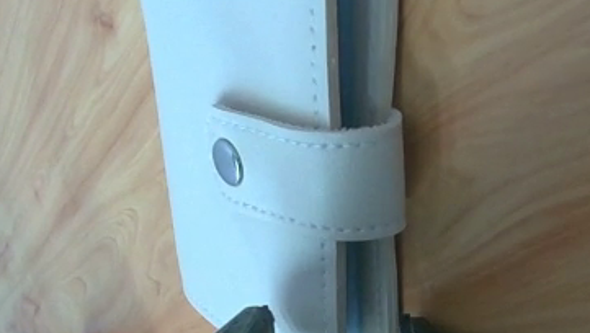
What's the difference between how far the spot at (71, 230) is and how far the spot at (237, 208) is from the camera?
0.17 metres, approximately.

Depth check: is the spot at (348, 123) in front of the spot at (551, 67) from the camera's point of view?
No.

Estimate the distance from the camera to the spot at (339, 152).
Approximately 0.13 metres.

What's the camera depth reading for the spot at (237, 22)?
Its depth is about 0.14 metres.

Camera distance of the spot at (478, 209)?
Roughly 0.13 metres.

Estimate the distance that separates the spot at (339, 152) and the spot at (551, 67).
It comes to 0.04 metres.

